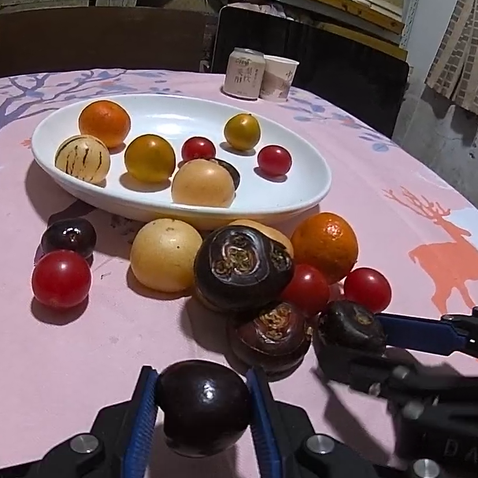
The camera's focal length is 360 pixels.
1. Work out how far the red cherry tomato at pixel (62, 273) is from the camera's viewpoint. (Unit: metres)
0.162 m
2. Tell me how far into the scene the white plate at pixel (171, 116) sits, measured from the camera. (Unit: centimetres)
37.0 cm
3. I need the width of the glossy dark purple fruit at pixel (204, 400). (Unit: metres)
0.027 m
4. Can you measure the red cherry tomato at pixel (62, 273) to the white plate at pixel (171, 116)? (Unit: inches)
11.2 in
